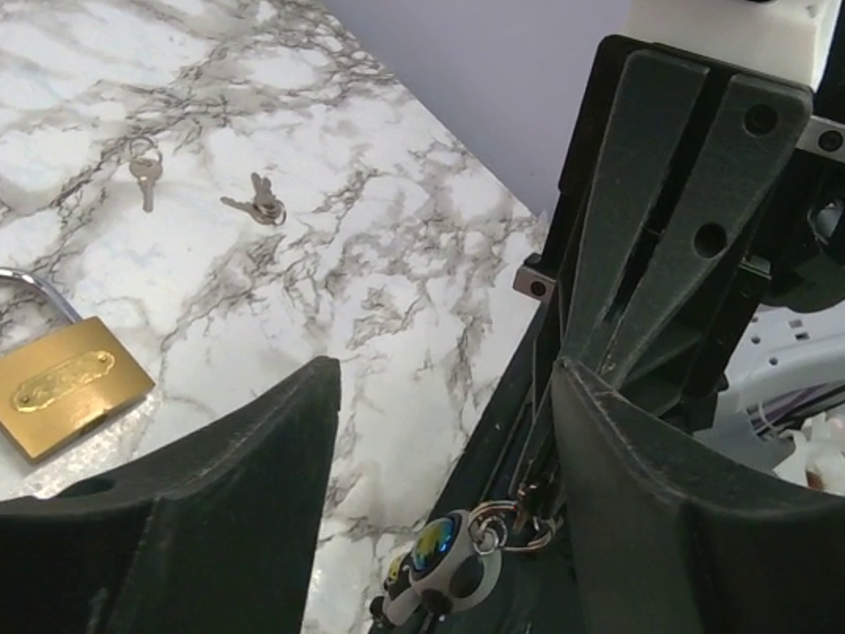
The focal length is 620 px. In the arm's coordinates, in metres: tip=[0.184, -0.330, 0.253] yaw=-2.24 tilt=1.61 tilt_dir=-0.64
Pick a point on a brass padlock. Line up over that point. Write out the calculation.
Brass padlock: pixel (59, 386)
Where the gripper would land: (161, 608)
Error right in the image ~ -0.082 m
Error up in the image ~ 0.083 m
Image right, in the arm's axes = (cos(yaw), sin(yaw)) = (cos(-2.24), sin(-2.24)) = (-0.620, -0.784)
Image up, in the arm's axes = (-sin(yaw), cos(yaw)) = (0.784, -0.620)
Move = error right * image right + error up * image up = -0.082 * (-0.620, -0.784) + 0.083 * (0.784, -0.620) = (0.116, 0.013) m
Goal = tip + move = (0.184, -0.330) + (0.116, 0.013) = (0.300, -0.317) m
Distance to move = sqrt(0.116**2 + 0.013**2) = 0.117 m
Lined up to begin with (within 0.02 m)? 0.117 >= 0.02, so no
